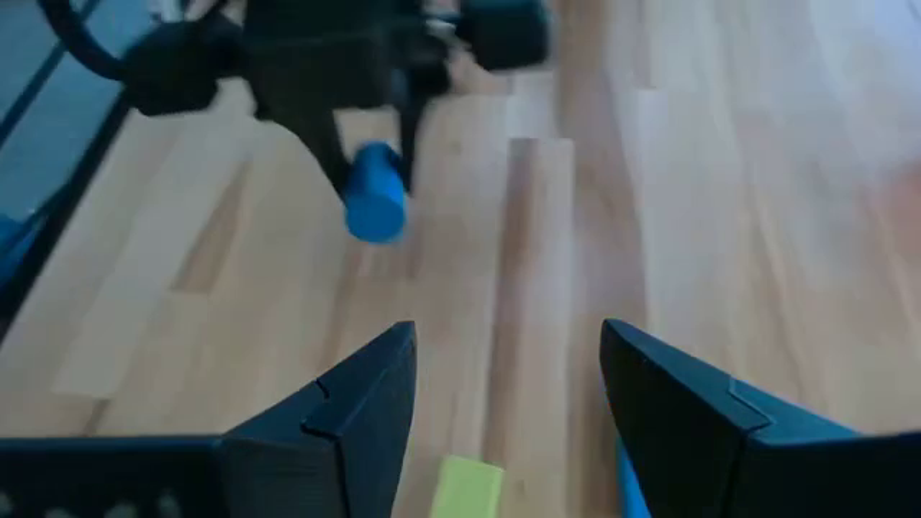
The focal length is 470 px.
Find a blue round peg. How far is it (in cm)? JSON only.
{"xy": [376, 196], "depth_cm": 23.3}
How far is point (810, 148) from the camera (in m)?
0.30
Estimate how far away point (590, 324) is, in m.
0.26
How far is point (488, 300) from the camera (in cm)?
27.6
